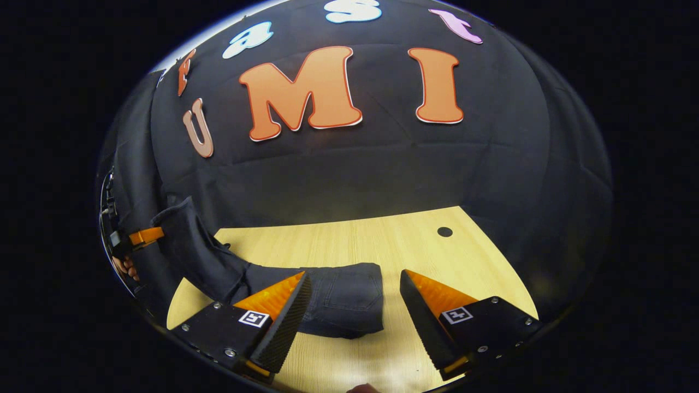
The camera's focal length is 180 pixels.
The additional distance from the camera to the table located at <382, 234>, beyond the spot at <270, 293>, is 18.5 inches.
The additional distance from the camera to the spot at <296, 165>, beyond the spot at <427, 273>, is 5.9 inches.
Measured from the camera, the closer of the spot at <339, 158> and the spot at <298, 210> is the spot at <339, 158>.
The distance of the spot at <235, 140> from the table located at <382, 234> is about 25.3 inches.
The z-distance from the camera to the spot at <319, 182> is 22.8 inches.
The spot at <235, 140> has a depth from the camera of 19.2 inches.
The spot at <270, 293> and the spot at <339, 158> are 19.0 inches apart.
